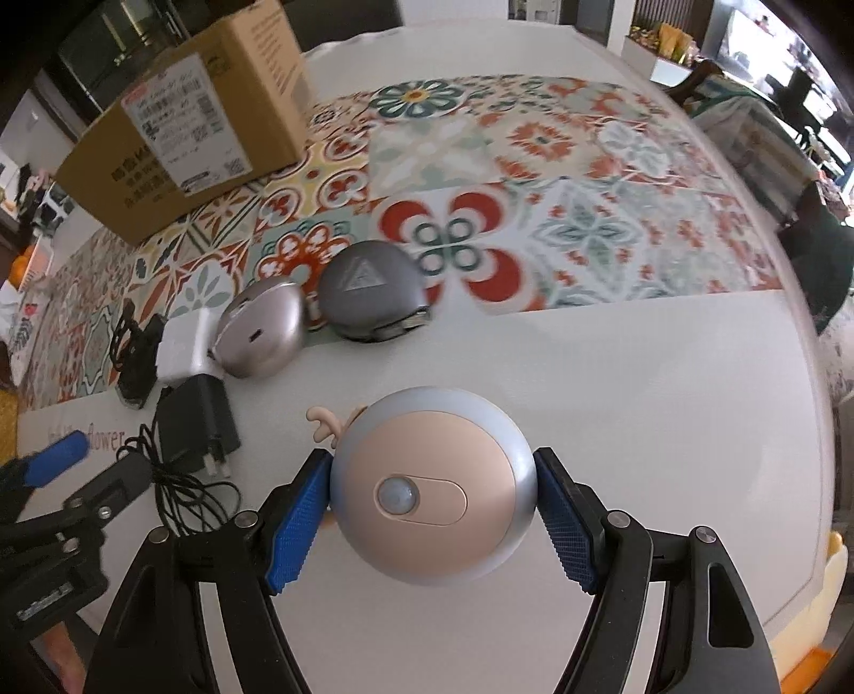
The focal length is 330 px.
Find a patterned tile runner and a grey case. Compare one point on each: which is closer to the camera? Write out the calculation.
Patterned tile runner: pixel (526, 194), depth ≈ 19.0 cm
Grey case: pixel (372, 297), depth ≈ 14.9 cm
Comparison: 14.9 < 19.0
Closer to the camera: grey case
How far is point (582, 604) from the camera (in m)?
0.124
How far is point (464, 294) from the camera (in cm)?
17.4
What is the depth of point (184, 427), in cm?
14.1
